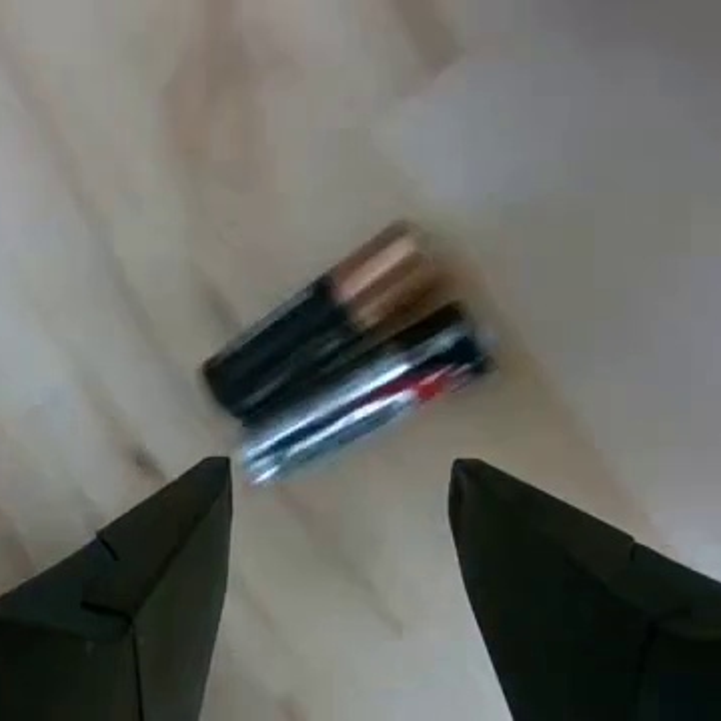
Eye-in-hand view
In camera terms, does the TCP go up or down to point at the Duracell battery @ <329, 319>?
Up from the camera's view.

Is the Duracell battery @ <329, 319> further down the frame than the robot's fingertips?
No.

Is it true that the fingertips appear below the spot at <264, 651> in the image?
No.

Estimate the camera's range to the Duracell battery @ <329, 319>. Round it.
I'd say 11 cm.

